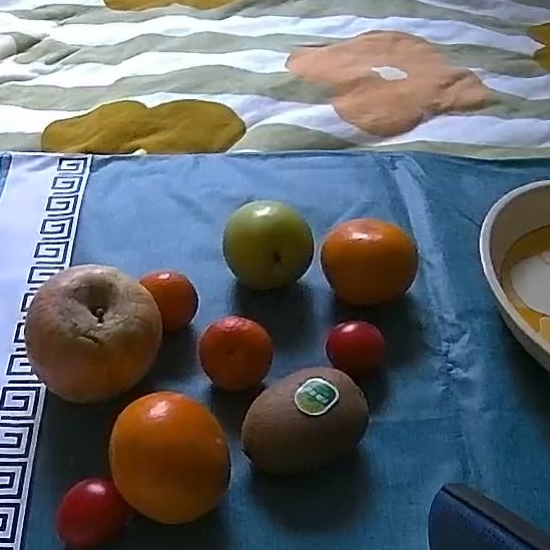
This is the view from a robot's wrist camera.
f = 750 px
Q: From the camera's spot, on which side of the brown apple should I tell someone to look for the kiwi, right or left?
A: right
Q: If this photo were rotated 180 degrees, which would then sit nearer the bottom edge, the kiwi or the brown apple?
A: the brown apple
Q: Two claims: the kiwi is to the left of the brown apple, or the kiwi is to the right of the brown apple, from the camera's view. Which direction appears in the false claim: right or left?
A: left
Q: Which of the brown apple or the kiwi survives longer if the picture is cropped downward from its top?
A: the kiwi
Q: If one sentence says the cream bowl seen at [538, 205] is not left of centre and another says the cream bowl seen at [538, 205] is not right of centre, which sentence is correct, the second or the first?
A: the first
